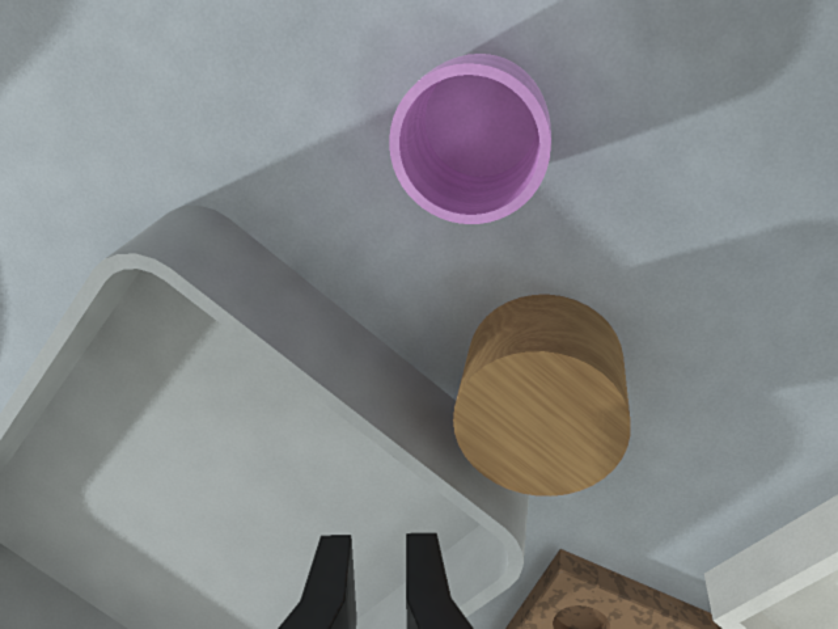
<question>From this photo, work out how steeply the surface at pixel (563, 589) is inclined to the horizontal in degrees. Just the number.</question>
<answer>0</answer>
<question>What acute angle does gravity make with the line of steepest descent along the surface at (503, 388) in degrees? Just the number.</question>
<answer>90</answer>
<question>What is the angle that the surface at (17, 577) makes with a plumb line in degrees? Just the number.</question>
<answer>0</answer>
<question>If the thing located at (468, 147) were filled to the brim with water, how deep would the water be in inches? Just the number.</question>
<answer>0.8</answer>
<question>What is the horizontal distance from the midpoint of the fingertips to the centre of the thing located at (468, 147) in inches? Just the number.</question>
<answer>3.5</answer>
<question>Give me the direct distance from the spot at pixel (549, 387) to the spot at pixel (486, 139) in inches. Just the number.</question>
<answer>2.2</answer>
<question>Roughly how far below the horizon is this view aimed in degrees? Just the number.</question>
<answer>61</answer>
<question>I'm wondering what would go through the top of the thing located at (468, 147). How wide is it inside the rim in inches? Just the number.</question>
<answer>1.1</answer>
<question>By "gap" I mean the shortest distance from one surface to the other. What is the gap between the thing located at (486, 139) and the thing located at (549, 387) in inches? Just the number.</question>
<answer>1.1</answer>
